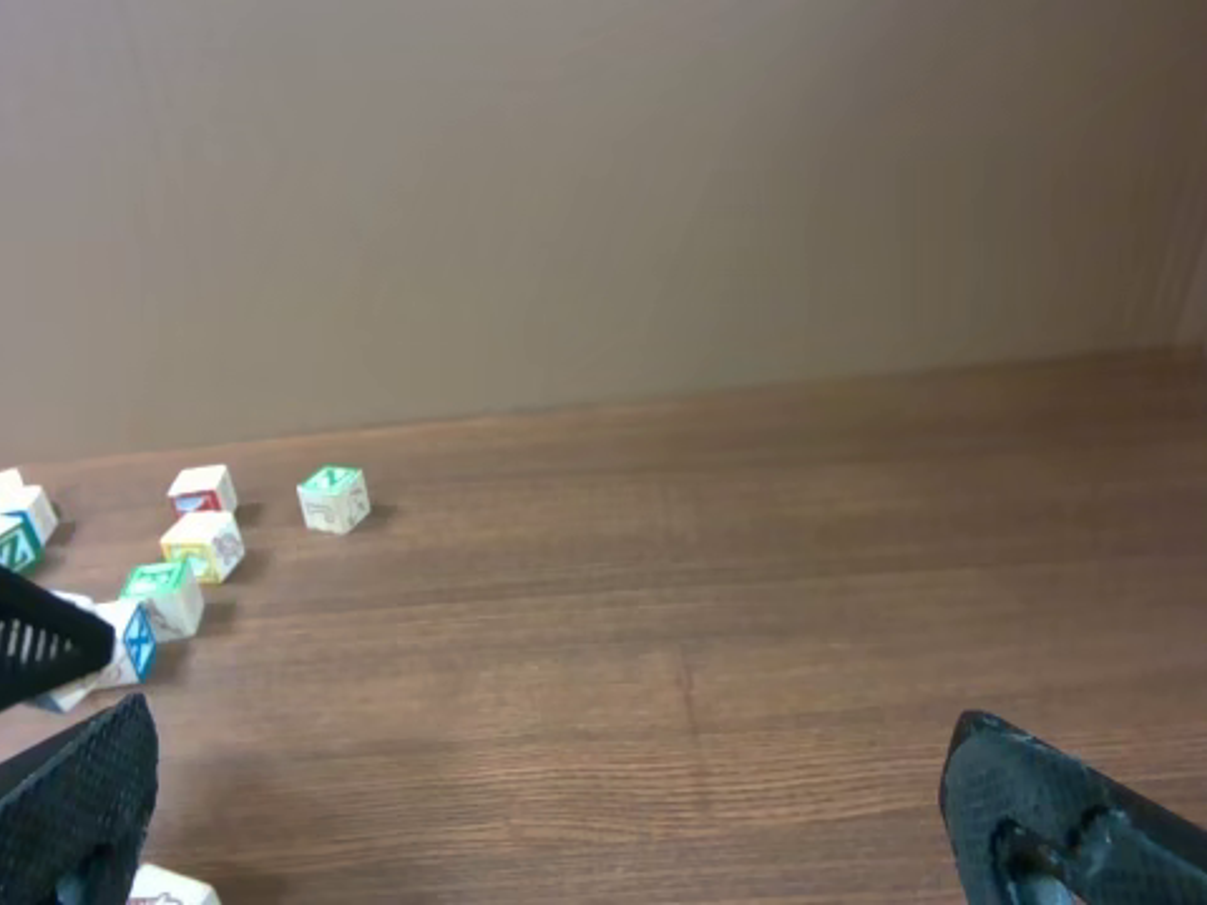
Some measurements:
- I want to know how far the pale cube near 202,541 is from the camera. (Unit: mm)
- Relative to the camera, the pale cube near 202,541 sits at a depth of 446 millimeters.
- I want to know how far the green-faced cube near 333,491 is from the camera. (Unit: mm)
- Relative to the camera, the green-faced cube near 333,491 sits at a depth of 485 millimeters.
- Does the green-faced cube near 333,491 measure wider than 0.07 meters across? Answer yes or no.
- no
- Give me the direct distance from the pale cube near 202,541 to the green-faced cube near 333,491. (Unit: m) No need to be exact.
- distance from the pale cube near 202,541 to the green-faced cube near 333,491 is roughly 0.08 meters
